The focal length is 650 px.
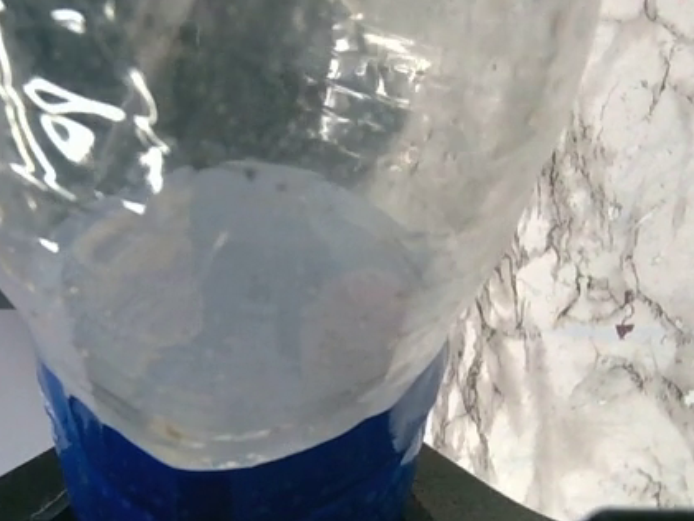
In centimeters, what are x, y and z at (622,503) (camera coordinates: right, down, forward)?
(13.8, 12.3, 32.8)

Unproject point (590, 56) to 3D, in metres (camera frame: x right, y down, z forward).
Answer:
(0.132, -0.110, 0.377)

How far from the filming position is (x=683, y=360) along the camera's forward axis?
12.49 inches

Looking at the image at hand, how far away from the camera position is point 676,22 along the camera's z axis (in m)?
0.344

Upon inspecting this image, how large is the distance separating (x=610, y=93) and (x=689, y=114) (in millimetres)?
45

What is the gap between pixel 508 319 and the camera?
1.301 ft

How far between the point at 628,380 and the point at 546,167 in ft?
0.424

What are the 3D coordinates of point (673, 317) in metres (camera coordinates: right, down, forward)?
(0.156, 0.028, 0.323)

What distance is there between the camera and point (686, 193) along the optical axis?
32.8cm

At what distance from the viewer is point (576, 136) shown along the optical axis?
37.8 cm

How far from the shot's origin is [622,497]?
329 millimetres

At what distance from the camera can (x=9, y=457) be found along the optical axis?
0.613m

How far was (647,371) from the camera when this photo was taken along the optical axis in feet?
1.079

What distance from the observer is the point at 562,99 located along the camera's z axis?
38.7 centimetres
